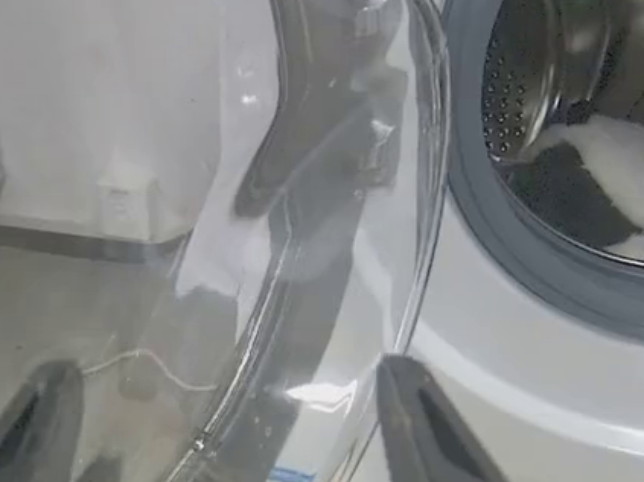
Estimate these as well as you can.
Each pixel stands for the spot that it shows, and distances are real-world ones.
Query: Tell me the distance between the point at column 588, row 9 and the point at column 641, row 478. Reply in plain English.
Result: 467 mm
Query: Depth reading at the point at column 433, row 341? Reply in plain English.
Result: Roughly 542 mm from the viewpoint.
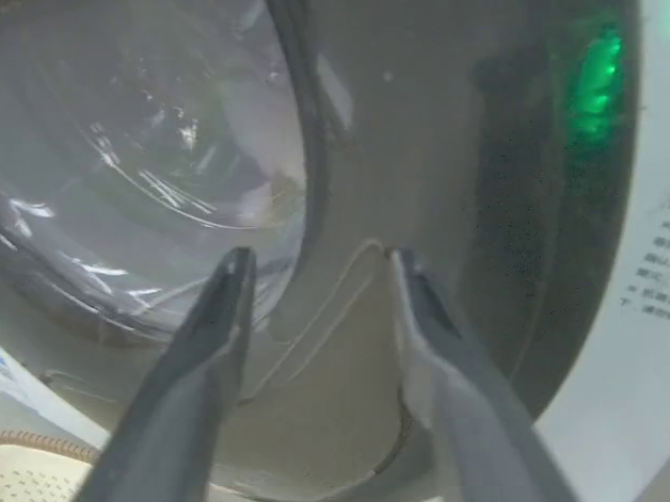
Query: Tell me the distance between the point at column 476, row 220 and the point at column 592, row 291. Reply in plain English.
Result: 36 mm
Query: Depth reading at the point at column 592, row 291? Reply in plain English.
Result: Roughly 139 mm from the viewpoint.
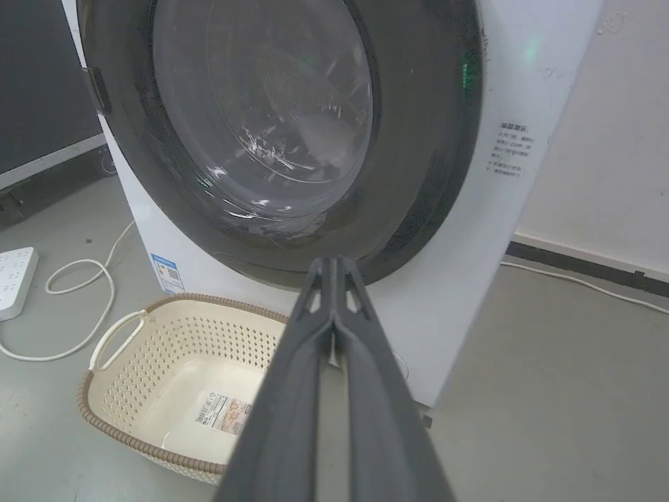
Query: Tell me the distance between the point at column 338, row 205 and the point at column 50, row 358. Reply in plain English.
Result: 675 mm
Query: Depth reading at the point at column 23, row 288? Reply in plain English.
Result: Roughly 764 mm from the viewpoint.
